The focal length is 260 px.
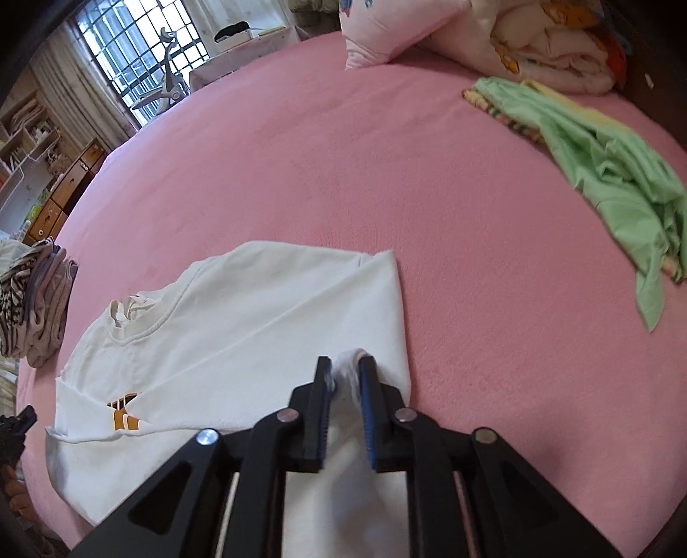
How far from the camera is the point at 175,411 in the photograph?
164 mm

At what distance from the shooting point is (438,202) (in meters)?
0.21

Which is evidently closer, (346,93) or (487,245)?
(487,245)

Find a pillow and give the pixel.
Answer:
(399, 30)

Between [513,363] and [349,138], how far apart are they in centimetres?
29.6

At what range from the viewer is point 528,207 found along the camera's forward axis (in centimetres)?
18.7

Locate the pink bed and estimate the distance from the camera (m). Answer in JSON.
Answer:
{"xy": [386, 180], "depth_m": 0.235}

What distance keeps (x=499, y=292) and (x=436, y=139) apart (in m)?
0.20

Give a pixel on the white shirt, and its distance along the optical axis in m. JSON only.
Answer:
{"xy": [240, 326], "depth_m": 0.189}

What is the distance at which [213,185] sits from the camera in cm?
30.1

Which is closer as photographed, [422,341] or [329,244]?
[422,341]

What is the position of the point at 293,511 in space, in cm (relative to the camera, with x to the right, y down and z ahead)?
(-3.0, 12.5, 11.1)

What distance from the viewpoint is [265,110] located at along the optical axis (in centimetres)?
39.1

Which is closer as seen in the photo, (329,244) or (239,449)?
(239,449)

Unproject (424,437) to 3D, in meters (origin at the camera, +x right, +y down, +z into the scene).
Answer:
(0.022, 0.040, 0.064)

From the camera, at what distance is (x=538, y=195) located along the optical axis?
191 mm

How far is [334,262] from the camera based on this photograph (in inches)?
7.50

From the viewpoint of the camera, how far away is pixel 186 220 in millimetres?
281

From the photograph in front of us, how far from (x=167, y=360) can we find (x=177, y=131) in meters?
0.68

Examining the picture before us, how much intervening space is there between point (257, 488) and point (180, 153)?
58.6 cm

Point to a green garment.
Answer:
(609, 171)
